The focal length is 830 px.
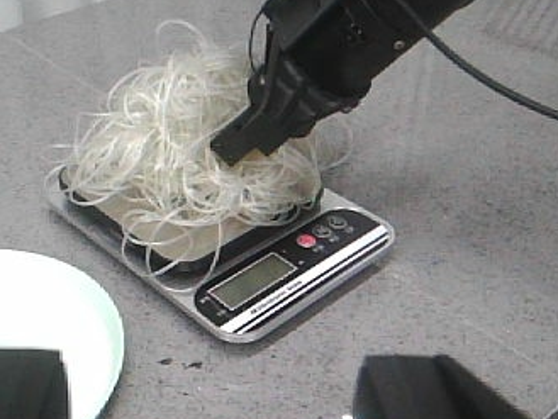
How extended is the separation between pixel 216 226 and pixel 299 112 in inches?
3.71

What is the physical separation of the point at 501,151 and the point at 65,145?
339mm

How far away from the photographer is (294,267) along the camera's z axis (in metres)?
0.501

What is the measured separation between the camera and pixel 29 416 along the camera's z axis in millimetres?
94

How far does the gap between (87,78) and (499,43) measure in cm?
39.3

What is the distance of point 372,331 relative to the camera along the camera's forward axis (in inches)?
19.24

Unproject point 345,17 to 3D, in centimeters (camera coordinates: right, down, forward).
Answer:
(3.4, -9.8, 43.0)

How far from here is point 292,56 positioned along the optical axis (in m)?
0.452

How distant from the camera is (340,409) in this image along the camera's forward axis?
17.35 inches

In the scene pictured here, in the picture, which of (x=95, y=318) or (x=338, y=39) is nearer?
(x=338, y=39)

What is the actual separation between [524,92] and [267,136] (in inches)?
13.53

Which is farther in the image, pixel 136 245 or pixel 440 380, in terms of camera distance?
pixel 136 245

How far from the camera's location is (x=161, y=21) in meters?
0.855

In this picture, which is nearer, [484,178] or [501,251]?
[501,251]

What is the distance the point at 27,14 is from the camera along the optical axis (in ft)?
2.815

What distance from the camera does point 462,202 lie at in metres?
0.598

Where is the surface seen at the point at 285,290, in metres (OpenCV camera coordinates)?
(0.004, 0.047, 0.484)

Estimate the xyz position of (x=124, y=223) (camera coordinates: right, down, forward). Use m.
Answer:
(-0.095, 0.008, 0.508)

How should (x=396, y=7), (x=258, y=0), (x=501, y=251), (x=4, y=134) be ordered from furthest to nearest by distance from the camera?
(x=258, y=0)
(x=4, y=134)
(x=501, y=251)
(x=396, y=7)

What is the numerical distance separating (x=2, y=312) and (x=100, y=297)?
62mm

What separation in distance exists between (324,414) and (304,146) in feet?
0.568

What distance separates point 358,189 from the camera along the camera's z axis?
0.610m

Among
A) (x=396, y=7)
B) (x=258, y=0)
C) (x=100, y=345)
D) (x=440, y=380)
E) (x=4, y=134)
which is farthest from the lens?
(x=258, y=0)
